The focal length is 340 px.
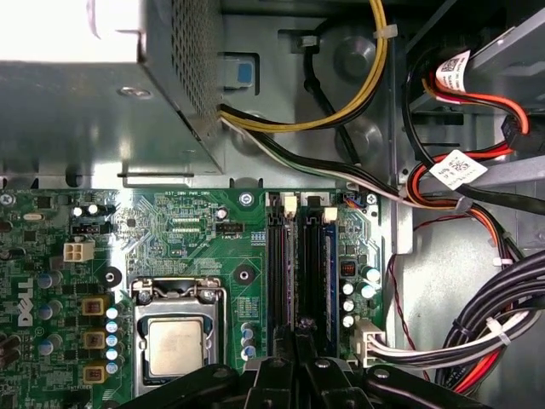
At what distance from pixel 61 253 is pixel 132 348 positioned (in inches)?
2.60

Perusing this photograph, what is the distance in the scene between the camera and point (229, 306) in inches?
7.55

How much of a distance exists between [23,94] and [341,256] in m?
0.162

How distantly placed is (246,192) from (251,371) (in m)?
0.109

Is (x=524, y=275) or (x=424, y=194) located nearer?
(x=524, y=275)

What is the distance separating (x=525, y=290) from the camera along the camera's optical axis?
0.466ft

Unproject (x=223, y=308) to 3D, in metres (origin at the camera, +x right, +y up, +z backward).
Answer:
(-0.027, -0.056, -0.190)

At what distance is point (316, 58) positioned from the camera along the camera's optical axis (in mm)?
209

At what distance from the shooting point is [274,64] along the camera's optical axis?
20.7 centimetres

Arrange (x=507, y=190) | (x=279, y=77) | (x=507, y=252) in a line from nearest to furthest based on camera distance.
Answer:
1. (x=507, y=190)
2. (x=507, y=252)
3. (x=279, y=77)

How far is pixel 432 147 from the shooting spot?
205 millimetres

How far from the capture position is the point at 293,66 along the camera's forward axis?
207 millimetres

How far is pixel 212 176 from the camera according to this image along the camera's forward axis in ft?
0.657

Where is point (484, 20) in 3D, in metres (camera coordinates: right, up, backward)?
(0.086, 0.076, -0.135)

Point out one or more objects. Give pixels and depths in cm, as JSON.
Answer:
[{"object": "dark-blue ram stick", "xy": [329, 269], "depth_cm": 17.0}, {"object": "red-and-black lead", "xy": [478, 192], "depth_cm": 13.3}, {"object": "power supply box", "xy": [102, 102], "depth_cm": 7.1}, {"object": "green board", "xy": [192, 225], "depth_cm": 19.2}]

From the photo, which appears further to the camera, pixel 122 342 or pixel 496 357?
pixel 122 342

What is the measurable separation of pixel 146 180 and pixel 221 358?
10.9cm

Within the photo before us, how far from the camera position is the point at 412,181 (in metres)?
0.174
